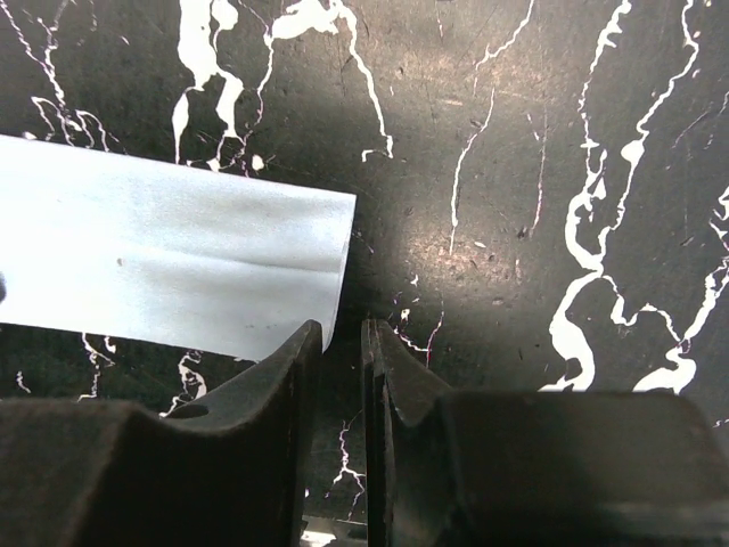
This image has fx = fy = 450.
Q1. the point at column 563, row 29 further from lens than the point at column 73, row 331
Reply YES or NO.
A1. NO

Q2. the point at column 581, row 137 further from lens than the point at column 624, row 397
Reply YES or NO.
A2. YES

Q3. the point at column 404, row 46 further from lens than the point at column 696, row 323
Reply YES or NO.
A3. NO

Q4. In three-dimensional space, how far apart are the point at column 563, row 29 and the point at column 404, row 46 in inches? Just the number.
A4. 1.9

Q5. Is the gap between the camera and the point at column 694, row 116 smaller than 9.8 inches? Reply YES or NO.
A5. YES

